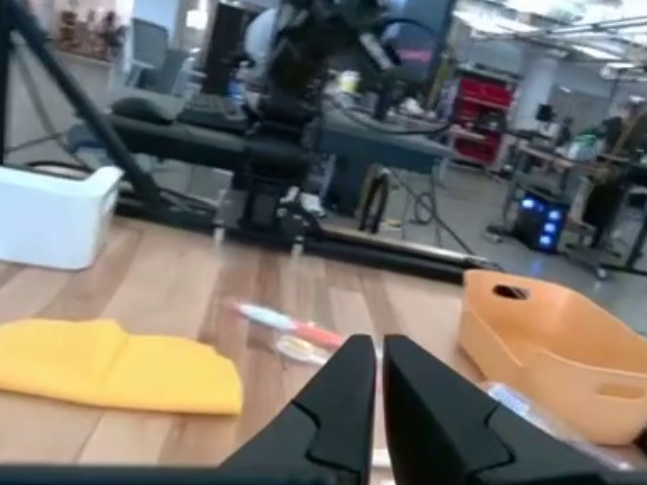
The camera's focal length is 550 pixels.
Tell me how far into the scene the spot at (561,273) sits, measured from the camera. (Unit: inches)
The spot at (561,273) sits about 162.3 in away.
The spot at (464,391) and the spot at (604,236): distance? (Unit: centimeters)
Looks like 532.1 cm.
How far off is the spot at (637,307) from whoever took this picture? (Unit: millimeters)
It's roughly 3716 mm from the lens.
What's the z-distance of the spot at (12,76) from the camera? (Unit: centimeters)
67.6 cm or so.
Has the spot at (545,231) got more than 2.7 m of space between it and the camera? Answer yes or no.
Yes
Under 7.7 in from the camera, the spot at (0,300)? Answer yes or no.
No
